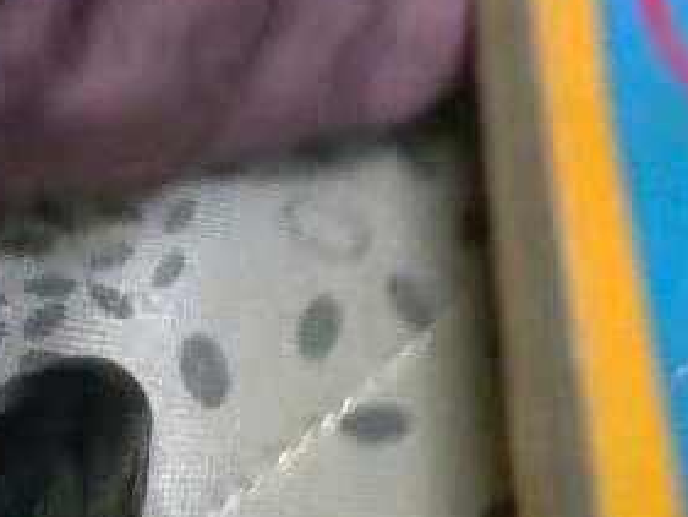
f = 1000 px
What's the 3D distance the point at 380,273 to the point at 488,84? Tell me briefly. ~3 cm
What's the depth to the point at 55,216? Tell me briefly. Looks like 11 cm.
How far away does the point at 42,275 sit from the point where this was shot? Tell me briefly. About 11 cm.
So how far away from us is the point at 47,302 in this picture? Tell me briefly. Approximately 11 cm.
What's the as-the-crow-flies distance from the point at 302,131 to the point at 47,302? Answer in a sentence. The distance is about 3 cm.
